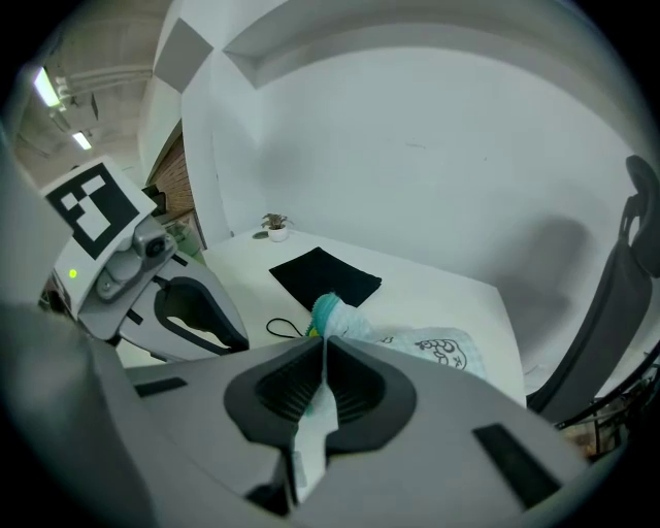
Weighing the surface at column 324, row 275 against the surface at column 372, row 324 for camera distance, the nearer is the surface at column 372, row 324.
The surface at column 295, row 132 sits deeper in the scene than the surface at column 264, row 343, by 22.8 centimetres.
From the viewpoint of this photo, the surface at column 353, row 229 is 49.7 centimetres away.
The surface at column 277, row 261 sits 37.5 centimetres from the camera.
